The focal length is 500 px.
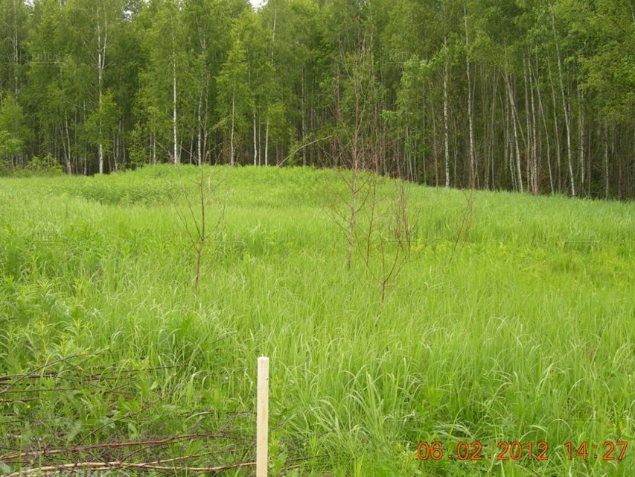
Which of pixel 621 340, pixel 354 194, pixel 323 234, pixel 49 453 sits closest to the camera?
pixel 49 453

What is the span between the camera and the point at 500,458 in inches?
99.7

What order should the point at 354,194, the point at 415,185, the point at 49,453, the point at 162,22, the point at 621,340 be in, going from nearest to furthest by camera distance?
the point at 49,453 < the point at 621,340 < the point at 354,194 < the point at 415,185 < the point at 162,22

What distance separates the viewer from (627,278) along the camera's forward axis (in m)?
6.35

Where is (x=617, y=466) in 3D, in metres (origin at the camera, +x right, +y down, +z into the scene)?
(1.44, 1.09, 2.40)

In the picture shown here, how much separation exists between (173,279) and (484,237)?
5.63 m

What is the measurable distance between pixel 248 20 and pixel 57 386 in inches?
1322

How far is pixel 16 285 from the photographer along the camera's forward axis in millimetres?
4354

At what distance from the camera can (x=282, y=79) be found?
3602 cm

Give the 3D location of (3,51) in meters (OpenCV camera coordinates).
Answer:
(-25.83, -15.39, 40.86)

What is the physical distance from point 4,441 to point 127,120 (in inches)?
1625

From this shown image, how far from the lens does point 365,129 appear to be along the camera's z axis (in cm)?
568

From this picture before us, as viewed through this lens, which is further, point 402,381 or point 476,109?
point 476,109

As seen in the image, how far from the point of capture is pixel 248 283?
198 inches

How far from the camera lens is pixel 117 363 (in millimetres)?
3345

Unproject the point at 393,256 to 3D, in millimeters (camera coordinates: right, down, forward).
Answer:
(1024, 246, 6734)

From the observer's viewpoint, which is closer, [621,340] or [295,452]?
[295,452]

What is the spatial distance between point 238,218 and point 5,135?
3115 centimetres

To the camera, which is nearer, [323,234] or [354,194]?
[354,194]

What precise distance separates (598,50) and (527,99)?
3576mm

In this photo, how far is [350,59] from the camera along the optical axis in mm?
5366

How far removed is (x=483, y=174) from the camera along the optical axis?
1371 inches

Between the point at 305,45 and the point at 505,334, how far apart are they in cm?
3648
